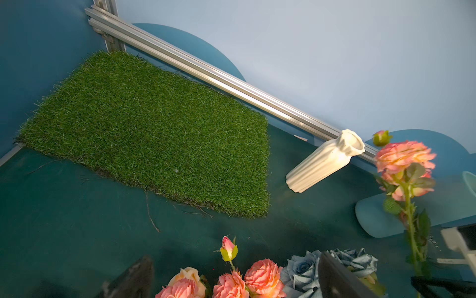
<question>Placing a thin print of this photo face down on a lightbox and looking down through the paper, which side would the white ribbed vase appear on: left or right?</question>
<answer>left</answer>
<question>If the image is split into two equal columns numbered 0 and 1 from the right, which holds the white ribbed vase, column 0 or column 1?</question>
<answer>column 0</answer>
<question>If the photo is trimmed a little at a time from the bottom, which of the pink bloom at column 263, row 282 or the white ribbed vase gets cut off first?</question>
<answer>the pink bloom</answer>
<question>If y grows downward from the top of the photo, does the pink bloom have a smaller y than the white ribbed vase?</question>
<answer>no</answer>
